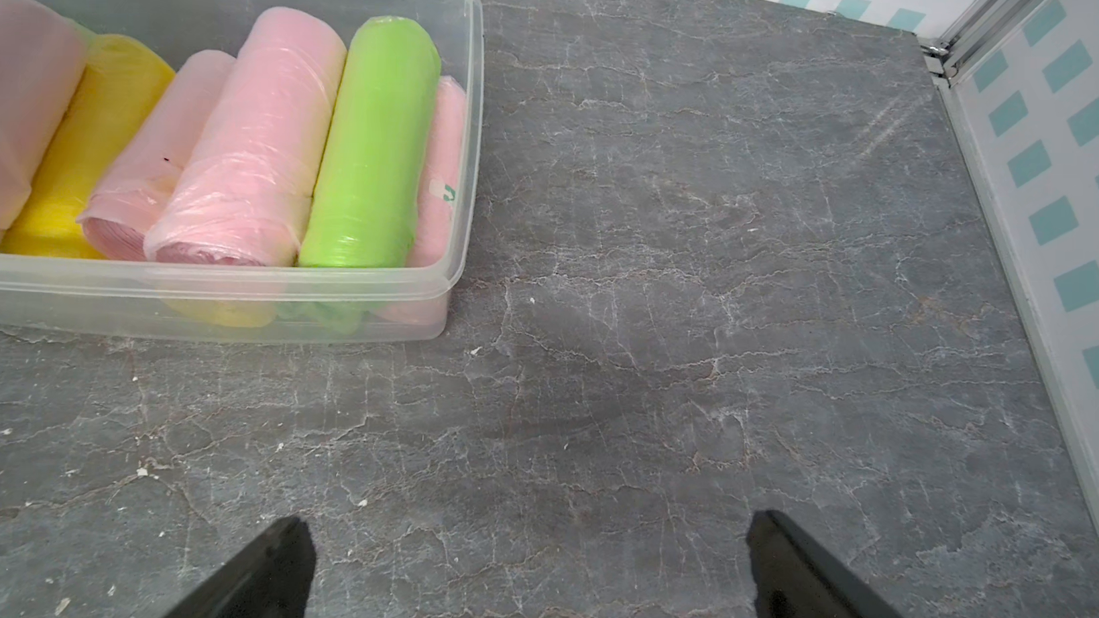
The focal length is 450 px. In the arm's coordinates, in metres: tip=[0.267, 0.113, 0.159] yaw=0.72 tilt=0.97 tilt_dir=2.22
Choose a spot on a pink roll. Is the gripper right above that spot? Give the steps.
Pink roll: at (234, 217)
Spot straight below the gripper: (497, 558)
Offset right in the image ≈ -0.119 m
Offset up in the image ≈ 0.116 m
Image right, in the arm's axes = (cos(yaw), sin(yaw)) = (cos(0.72), sin(0.72)) = (0.752, 0.659)
Image up, in the arm's axes = (-sin(yaw), cos(yaw)) = (-0.659, 0.752)
Move = offset right · image right + offset up · image up = -0.119 · (0.752, 0.659) + 0.116 · (-0.659, 0.752) = (-0.166, 0.009) m
New position = tip + move = (0.267, 0.113) + (-0.166, 0.009) = (0.101, 0.122) m
Distance to move = √((-0.166)² + 0.009²) = 0.166 m
Lined up (within 0.02 m)? 0.166 ≥ 0.02, so no
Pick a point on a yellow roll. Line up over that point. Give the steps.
Yellow roll: at (127, 80)
Spot straight below the gripper: (497, 558)
Offset right in the image ≈ -0.230 m
Offset up in the image ≈ 0.230 m
Image right, in the arm's axes = (cos(yaw), sin(yaw)) = (cos(0.72), sin(0.72)) = (0.752, 0.659)
Image up, in the arm's axes = (-sin(yaw), cos(yaw)) = (-0.659, 0.752)
Move = offset right · image right + offset up · image up = -0.230 · (0.752, 0.659) + 0.230 · (-0.659, 0.752) = (-0.325, 0.021) m
New position = tip + move = (0.267, 0.113) + (-0.325, 0.021) = (-0.058, 0.134) m
Distance to move = √((-0.325)² + 0.021²) = 0.326 m
Lined up already (within 0.02 m)? 0.326 ≥ 0.02, so no
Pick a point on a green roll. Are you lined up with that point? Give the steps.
Green roll: at (372, 161)
Spot straight below the gripper: (497, 558)
Offset right in the image ≈ -0.069 m
Offset up in the image ≈ 0.155 m
Image right, in the arm's axes = (cos(yaw), sin(yaw)) = (cos(0.72), sin(0.72)) = (0.752, 0.659)
Image up, in the arm's axes = (-sin(yaw), cos(yaw)) = (-0.659, 0.752)
Move = offset right · image right + offset up · image up = -0.069 · (0.752, 0.659) + 0.155 · (-0.659, 0.752) = (-0.154, 0.071) m
New position = tip + move = (0.267, 0.113) + (-0.154, 0.071) = (0.113, 0.184) m
Distance to move = √((-0.154)² + 0.071²) = 0.170 m
Lined up (within 0.02 m)? 0.170 ≥ 0.02, so no
